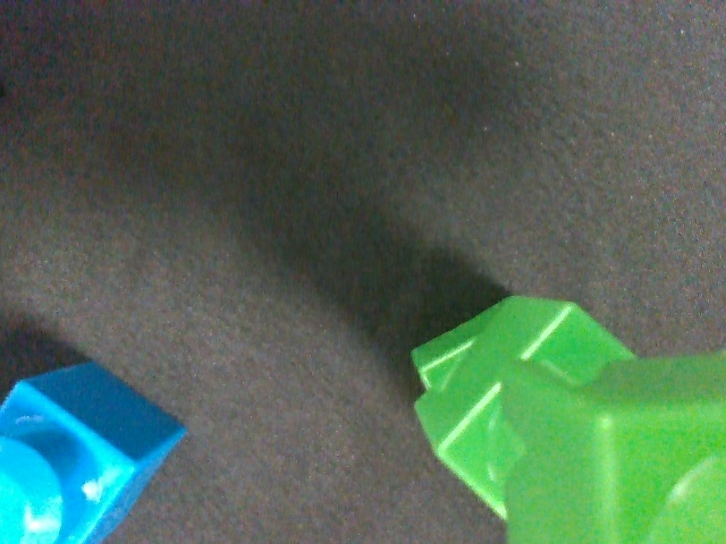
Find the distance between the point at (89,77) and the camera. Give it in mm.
About 181 millimeters
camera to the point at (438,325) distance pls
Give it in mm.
About 178 millimeters
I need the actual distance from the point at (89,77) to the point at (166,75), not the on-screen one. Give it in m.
About 0.020 meters
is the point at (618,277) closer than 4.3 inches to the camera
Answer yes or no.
No
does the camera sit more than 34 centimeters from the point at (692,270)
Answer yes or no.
No
